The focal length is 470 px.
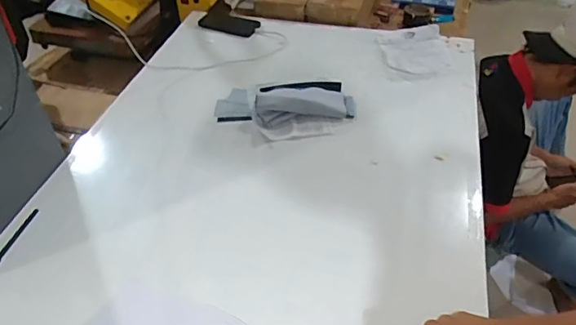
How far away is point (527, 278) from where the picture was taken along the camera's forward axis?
1621 millimetres

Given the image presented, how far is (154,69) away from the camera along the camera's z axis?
3.569 ft

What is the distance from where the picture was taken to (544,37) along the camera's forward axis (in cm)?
123.6

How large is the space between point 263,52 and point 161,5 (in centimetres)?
42.8

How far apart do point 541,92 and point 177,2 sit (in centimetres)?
107.2

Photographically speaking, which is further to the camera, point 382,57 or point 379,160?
point 382,57

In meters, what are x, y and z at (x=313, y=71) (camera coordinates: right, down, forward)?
(0.063, -0.222, 1.140)

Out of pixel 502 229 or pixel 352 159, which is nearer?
pixel 352 159

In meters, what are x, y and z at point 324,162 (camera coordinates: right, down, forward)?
(0.070, 0.001, 0.907)

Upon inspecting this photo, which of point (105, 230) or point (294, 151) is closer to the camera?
point (105, 230)

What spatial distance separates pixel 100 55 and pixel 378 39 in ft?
2.87

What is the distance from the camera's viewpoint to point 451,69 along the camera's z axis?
43.99 inches

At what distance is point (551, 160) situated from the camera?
1477 millimetres

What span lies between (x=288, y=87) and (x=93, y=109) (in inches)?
21.35

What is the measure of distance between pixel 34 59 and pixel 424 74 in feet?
4.00

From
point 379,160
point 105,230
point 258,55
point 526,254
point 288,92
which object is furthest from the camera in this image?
point 526,254

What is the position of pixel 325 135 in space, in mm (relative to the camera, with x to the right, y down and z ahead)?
(79, -55, 968)

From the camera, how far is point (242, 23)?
1.32 m

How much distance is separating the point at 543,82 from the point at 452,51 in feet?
0.95

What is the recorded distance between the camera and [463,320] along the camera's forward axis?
53.1 cm

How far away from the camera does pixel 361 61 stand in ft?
3.70

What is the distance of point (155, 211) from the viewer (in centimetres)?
82.7

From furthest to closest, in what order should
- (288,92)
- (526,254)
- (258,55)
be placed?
(526,254)
(258,55)
(288,92)
